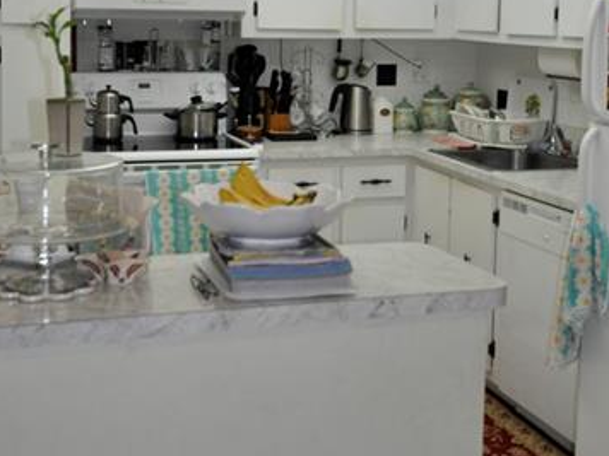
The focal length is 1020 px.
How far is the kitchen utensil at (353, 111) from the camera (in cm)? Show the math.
Endpoints: (350, 80), (350, 135)
Physical span ≈ 25.9 cm
Apparent span = 135 − 80 = 55 px
Depth = focal length × physical span ÷ apparent span = 1020 × 25.9 ÷ 55 = 480.3 cm
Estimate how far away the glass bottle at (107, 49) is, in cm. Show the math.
Endpoints: (107, 20), (106, 72)
Physical span ≈ 23.5 cm
Apparent span = √((107 − 106)² + (72 − 20)²) = 52 px
Depth = focal length × physical span ÷ apparent span = 1020 × 23.5 ÷ 52 = 461.0 cm
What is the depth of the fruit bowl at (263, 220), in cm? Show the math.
Endpoints: (183, 198), (342, 199)
Physical span ≈ 29.5 cm
Apparent span = √((342 − 183)² + (199 − 198)²) = 159 px
Depth = focal length × physical span ÷ apparent span = 1020 × 29.5 ÷ 159 = 189.2 cm
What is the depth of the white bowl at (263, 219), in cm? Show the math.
Endpoints: (184, 199), (343, 200)
Physical span ≈ 29.3 cm
Apparent span = √((343 − 184)² + (200 − 199)²) = 159 px
Depth = focal length × physical span ÷ apparent span = 1020 × 29.3 ÷ 159 = 188.0 cm
